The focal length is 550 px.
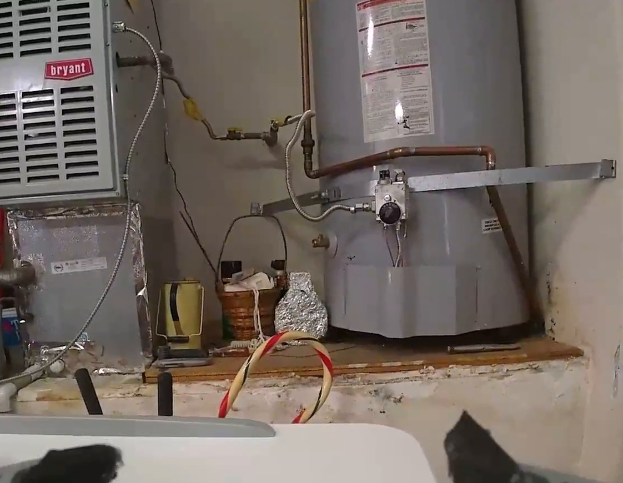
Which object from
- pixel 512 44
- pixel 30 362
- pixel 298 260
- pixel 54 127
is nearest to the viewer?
pixel 54 127

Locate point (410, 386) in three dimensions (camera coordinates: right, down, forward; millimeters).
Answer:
(249, 350, 1308)

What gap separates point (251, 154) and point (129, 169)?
28.69 inches

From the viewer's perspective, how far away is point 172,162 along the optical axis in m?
1.98

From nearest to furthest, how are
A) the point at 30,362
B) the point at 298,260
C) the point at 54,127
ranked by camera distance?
the point at 54,127 → the point at 30,362 → the point at 298,260

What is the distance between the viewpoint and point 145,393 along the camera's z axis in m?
1.25

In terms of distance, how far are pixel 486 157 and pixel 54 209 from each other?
111.8 centimetres

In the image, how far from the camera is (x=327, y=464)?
0.36 m

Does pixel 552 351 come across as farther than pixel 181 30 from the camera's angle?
No

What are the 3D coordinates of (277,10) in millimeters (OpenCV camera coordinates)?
(-118, -853, 2024)

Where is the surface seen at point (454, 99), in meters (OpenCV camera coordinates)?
(0.372, -0.373, 1.439)

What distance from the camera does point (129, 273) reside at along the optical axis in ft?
4.67

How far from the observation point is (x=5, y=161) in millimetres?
1232

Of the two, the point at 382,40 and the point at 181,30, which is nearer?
the point at 382,40

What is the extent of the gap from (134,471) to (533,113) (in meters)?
1.57

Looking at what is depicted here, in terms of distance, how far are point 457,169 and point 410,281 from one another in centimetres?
31.3

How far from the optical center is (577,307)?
1423 mm

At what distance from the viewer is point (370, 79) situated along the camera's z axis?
58.82 inches

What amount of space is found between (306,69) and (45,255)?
944 millimetres

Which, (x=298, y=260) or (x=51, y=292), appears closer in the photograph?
(x=51, y=292)

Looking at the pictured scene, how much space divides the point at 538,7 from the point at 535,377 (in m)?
1.04

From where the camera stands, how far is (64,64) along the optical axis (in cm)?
124.5

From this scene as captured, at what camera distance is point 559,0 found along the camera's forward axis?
144.4 centimetres
